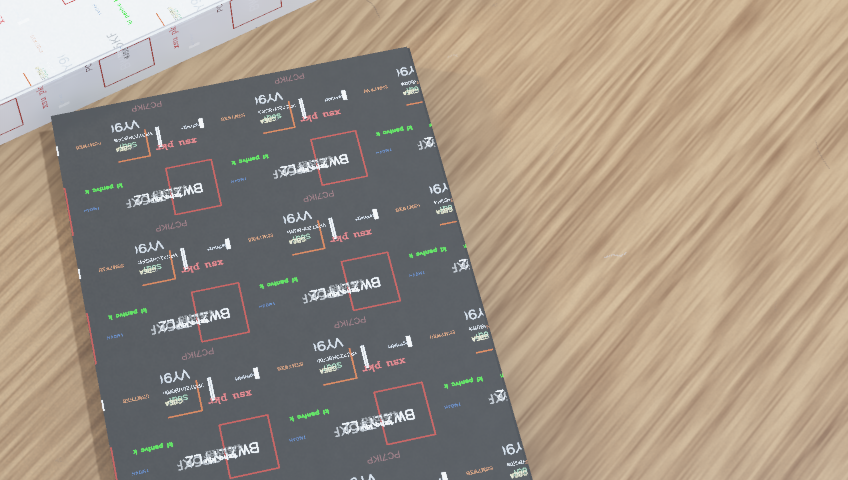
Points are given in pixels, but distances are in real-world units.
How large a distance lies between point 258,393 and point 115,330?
57 millimetres

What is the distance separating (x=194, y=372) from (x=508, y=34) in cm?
19.2

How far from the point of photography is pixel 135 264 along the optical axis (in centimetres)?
82.0

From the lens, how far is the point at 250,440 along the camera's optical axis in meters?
0.782

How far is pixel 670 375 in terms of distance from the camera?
2.651 feet

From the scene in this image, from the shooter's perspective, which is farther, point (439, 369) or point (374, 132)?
point (374, 132)

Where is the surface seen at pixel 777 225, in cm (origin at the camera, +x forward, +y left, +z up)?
(84.0, -13.0, 0.5)

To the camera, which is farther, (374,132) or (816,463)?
(374,132)

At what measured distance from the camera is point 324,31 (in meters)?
0.890

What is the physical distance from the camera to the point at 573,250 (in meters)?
0.836

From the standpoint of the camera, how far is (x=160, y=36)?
86.4 centimetres

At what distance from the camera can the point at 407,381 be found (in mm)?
794

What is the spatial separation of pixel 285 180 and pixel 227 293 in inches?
2.03

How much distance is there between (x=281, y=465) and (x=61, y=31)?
0.197 metres

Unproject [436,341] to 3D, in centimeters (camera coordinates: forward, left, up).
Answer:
(80.2, -0.4, -3.5)

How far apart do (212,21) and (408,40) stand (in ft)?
0.249

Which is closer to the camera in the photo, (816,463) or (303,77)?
(816,463)

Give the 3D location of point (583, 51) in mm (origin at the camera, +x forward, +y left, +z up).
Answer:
(883, -61, 73)

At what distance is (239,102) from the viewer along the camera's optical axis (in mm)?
857

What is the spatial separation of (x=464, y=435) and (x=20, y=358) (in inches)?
6.40

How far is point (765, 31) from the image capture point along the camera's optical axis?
0.887m
